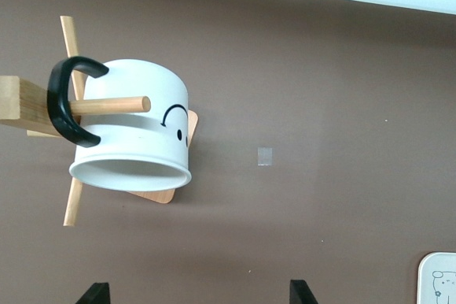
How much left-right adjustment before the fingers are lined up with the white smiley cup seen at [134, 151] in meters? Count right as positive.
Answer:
-0.050
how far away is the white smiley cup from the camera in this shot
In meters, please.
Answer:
0.213
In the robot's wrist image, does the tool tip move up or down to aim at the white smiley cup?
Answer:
up
